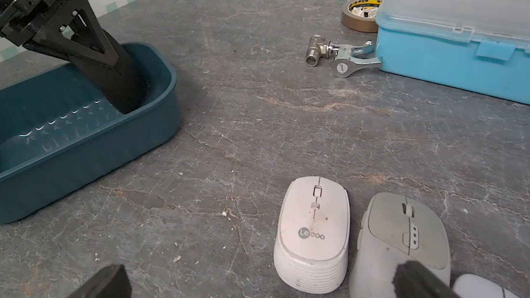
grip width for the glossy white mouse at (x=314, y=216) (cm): 5.6
